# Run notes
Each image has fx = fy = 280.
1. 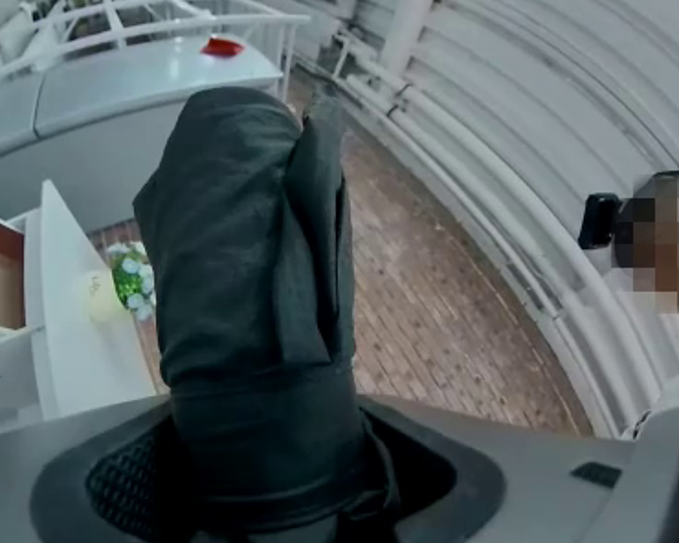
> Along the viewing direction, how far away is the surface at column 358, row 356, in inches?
43.0 inches.
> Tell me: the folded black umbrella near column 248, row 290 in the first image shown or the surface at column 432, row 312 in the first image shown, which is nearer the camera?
The folded black umbrella near column 248, row 290 in the first image shown.
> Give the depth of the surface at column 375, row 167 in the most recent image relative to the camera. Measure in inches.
67.2 inches.
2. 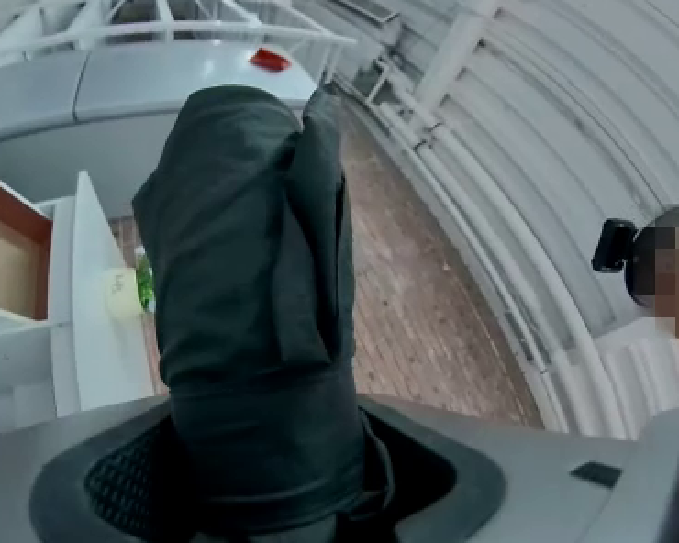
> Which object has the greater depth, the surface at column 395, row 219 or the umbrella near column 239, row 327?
The surface at column 395, row 219.
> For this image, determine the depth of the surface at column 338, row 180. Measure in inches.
3.7 inches.
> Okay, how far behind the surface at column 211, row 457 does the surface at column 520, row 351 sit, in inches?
58.7 inches.
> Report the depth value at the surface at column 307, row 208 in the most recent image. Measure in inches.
3.4 inches.
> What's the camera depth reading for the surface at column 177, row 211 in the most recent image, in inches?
3.3 inches.
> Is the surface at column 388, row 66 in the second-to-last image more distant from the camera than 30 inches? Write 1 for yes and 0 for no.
1
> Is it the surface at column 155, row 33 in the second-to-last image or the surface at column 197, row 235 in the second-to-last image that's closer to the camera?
The surface at column 197, row 235 in the second-to-last image.
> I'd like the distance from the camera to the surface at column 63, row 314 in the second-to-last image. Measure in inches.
13.0 inches.
